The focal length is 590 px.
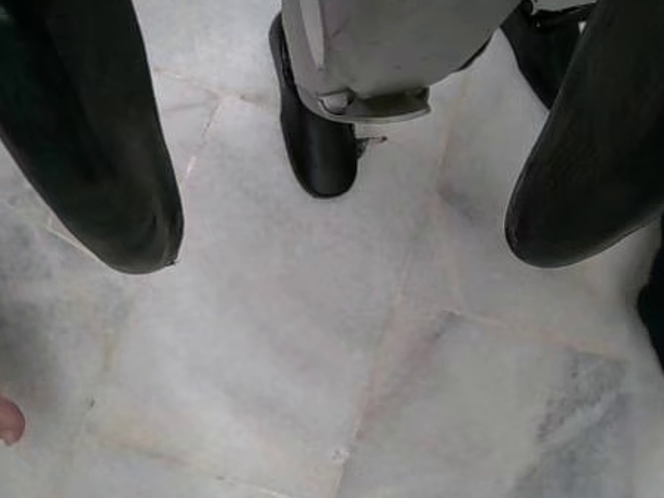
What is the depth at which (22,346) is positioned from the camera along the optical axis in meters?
0.593

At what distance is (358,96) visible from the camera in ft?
0.999

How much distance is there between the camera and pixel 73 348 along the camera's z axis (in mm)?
598

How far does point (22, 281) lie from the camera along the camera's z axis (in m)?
0.593

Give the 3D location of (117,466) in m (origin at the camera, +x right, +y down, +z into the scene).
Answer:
(-0.222, 0.225, 0.603)

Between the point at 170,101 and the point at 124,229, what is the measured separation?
1.803ft

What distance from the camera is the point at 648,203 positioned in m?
0.079

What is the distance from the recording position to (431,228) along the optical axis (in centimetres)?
63.6

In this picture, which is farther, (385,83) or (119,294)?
(119,294)

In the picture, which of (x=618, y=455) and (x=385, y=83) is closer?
(x=385, y=83)

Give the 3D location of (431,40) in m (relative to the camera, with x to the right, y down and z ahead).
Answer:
(0.034, -0.073, 0.208)

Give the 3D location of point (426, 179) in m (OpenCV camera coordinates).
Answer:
(0.101, -0.074, 0.635)

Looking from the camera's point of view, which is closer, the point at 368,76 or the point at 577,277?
the point at 368,76

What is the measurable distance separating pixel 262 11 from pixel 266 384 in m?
0.383

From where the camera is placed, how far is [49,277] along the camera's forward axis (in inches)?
23.45

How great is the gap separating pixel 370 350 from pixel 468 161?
229mm

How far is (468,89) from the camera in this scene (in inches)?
25.02

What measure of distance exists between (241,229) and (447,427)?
1.011 feet

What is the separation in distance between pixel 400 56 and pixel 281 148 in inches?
15.52

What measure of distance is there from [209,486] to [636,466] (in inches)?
19.00

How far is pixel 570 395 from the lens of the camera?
652 millimetres
